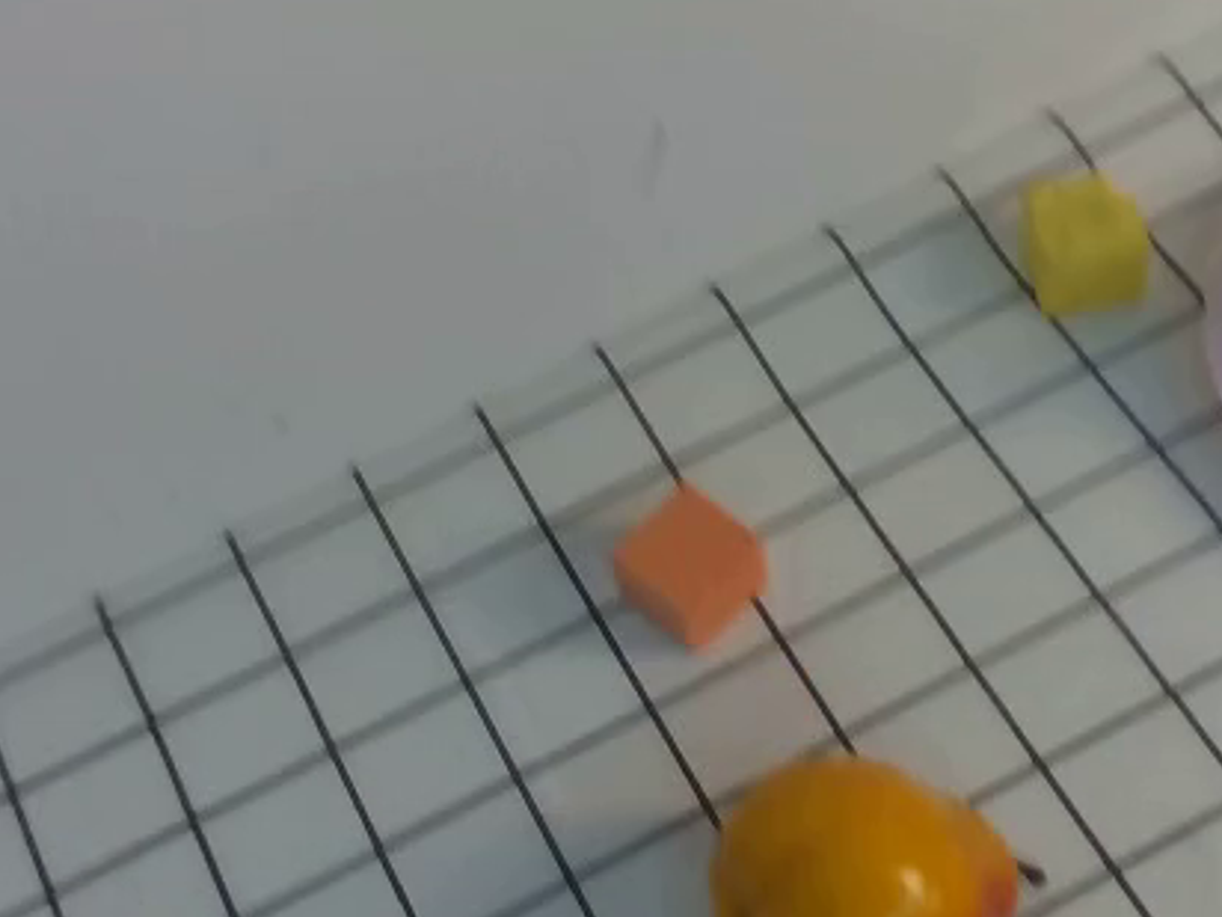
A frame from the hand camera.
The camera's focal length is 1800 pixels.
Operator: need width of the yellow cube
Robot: It's about 4.1 centimeters across.
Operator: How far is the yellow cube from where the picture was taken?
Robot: Close to 60.5 centimeters.
